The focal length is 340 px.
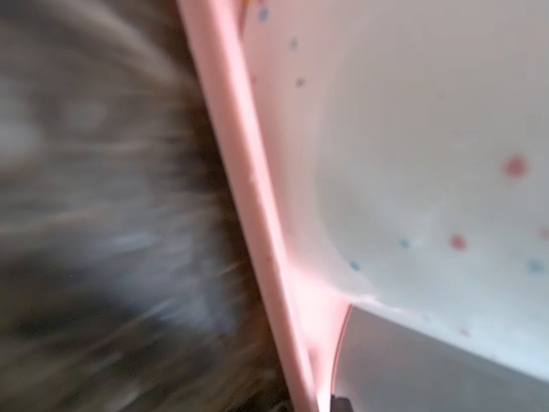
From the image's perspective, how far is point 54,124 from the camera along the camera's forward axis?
0.151 ft

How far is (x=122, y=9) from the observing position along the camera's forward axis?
49 mm

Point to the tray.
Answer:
(223, 120)

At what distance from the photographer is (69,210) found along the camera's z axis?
0.049 meters

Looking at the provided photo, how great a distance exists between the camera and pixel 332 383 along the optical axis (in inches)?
4.12

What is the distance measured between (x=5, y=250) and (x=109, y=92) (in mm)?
22

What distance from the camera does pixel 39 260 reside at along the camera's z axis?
4.8cm

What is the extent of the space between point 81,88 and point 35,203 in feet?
0.048

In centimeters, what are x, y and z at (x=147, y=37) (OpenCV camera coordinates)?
(-1.7, -2.2, 5.1)

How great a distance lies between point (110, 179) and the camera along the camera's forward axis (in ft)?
0.168

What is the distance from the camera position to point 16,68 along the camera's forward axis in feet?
0.142

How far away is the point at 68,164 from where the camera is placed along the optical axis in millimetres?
48

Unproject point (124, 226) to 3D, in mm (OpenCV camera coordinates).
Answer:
(-22, 3, 54)
